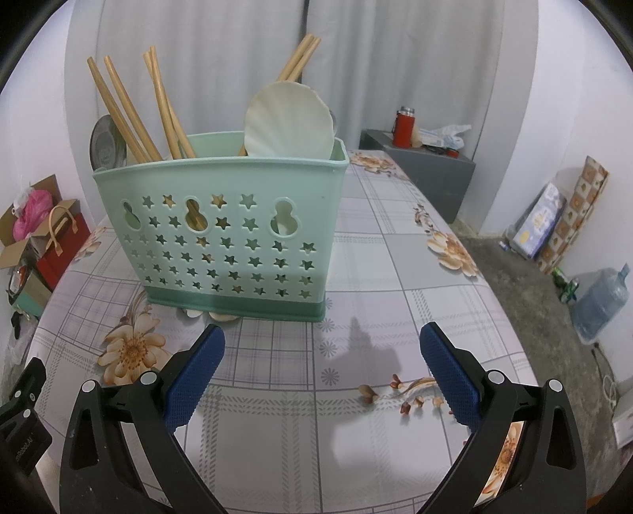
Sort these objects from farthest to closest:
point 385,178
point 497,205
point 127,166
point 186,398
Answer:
point 497,205
point 385,178
point 127,166
point 186,398

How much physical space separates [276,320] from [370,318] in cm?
8.6

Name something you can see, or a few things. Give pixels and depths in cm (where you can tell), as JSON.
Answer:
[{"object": "cream scallop-shaped scoop", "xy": [287, 122], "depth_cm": 13.9}, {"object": "mint-green utensil caddy", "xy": [233, 237], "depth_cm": 15.0}, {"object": "water jug", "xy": [601, 304]}, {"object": "grey cabinet", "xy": [431, 173], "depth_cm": 98.4}, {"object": "red flask", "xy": [402, 123], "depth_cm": 86.0}, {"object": "counter", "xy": [396, 277], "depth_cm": 26.1}]

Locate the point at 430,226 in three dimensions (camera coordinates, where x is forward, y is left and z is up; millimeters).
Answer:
(343, -162, 51)

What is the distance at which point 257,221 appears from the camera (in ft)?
0.46

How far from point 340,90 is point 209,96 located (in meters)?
0.54

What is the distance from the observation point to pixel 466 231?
124.5 centimetres

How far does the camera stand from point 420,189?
1.04 metres

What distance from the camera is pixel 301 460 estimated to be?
12.4cm

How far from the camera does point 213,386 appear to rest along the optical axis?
0.16 meters

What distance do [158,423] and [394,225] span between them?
0.34m

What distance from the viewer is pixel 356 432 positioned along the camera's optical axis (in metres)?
0.14

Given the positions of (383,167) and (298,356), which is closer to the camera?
(298,356)

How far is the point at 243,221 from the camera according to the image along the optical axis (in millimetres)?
141

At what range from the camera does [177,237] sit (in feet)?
0.49

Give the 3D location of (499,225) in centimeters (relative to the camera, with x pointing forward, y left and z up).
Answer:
(116.0, -104.3, 20.8)

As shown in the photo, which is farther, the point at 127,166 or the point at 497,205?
the point at 497,205
